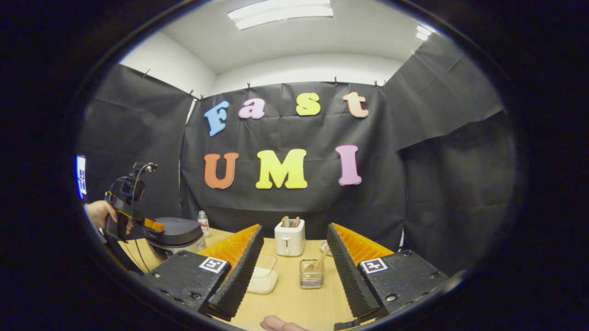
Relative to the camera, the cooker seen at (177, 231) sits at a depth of 31 centimeters.
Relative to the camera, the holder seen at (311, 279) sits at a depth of 32 centimeters.
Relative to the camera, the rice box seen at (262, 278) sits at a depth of 34 centimeters.
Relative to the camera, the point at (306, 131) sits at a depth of 103 centimeters.
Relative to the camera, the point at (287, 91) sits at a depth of 109 centimeters.
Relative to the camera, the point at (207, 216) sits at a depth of 95 centimeters.
